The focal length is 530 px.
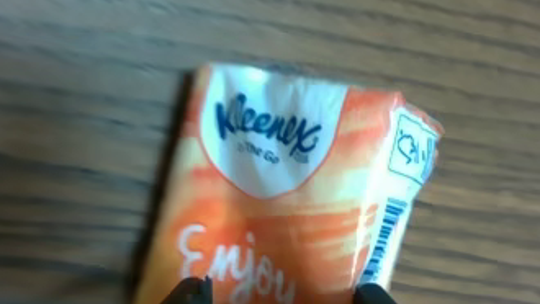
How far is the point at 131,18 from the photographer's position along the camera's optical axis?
0.414ft

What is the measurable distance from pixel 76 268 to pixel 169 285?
0.078 feet

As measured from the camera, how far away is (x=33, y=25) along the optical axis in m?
0.12

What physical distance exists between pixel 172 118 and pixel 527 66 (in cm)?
12.6

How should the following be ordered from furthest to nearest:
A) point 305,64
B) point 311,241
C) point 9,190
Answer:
point 305,64 → point 9,190 → point 311,241

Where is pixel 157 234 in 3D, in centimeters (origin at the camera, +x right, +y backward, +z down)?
(-2.6, -12.7, 1.9)

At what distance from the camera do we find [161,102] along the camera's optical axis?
0.13 metres

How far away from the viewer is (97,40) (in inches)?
4.85

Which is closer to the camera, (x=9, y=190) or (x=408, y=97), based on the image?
(x=9, y=190)

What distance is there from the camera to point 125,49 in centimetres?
12.6

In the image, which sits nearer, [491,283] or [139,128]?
[139,128]

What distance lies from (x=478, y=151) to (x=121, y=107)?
11.4 cm

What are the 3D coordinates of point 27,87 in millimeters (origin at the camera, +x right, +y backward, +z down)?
(-54, -118, -15)

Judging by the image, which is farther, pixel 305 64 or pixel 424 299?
pixel 424 299

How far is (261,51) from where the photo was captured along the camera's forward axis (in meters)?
0.14

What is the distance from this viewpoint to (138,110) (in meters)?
0.13

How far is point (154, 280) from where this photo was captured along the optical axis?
12.5 cm

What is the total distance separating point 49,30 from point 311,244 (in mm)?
76

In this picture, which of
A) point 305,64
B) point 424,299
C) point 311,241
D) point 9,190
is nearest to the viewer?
point 311,241

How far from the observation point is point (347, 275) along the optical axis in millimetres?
93

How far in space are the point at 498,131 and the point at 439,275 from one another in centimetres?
5.2

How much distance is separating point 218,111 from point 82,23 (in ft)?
0.12

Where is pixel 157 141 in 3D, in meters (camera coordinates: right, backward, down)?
(-0.027, -0.131, -0.003)
